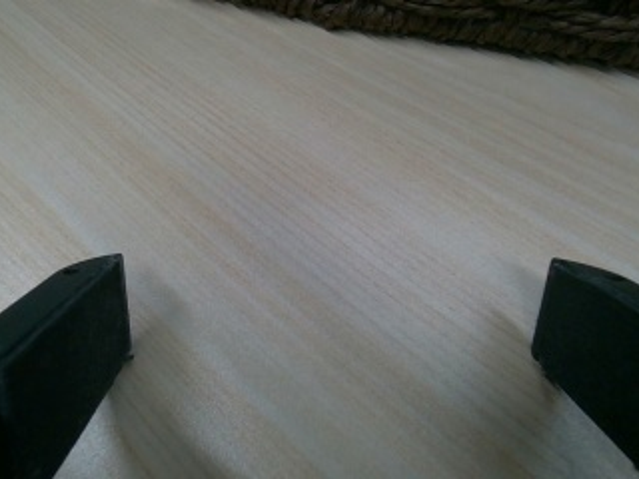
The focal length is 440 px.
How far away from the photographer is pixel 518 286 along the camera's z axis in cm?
10.7

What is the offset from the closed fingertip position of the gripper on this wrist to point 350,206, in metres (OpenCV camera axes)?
(0.008, -0.015, 0.002)

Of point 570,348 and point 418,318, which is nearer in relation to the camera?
point 570,348

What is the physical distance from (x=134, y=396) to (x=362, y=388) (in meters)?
0.048

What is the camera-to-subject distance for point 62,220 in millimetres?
107

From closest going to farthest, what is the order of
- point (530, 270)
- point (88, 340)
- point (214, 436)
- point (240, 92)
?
point (88, 340)
point (214, 436)
point (530, 270)
point (240, 92)

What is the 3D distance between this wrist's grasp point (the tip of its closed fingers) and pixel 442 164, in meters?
0.045

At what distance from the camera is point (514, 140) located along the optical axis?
0.129 metres

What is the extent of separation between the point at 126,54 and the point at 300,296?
101 mm

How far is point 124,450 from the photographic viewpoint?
0.277 ft

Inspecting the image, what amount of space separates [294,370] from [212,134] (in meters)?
0.070

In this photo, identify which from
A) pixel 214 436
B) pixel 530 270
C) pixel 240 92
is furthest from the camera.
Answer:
pixel 240 92

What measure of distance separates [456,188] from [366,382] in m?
0.058

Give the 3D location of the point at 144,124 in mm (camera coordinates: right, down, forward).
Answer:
(-51, -34, 124)

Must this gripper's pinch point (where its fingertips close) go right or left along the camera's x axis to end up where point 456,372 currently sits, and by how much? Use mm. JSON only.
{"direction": "right", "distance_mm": 29}

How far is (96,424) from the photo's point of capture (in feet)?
0.282

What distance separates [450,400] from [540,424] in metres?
0.018

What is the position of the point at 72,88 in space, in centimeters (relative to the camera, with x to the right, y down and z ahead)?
(-7.7, -4.7, 12.9)

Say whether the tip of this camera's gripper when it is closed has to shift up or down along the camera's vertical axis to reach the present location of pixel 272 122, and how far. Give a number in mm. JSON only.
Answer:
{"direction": "up", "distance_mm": 41}

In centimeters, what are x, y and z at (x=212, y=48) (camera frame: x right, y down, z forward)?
(-3.5, -6.3, 14.1)

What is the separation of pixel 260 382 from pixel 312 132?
0.071m

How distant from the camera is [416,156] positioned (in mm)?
124

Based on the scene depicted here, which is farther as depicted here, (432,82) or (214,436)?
(432,82)

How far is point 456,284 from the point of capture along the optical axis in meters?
0.107

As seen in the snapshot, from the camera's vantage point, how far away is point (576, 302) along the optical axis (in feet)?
0.247

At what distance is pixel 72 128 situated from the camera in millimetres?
122

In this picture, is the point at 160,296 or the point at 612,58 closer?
the point at 160,296
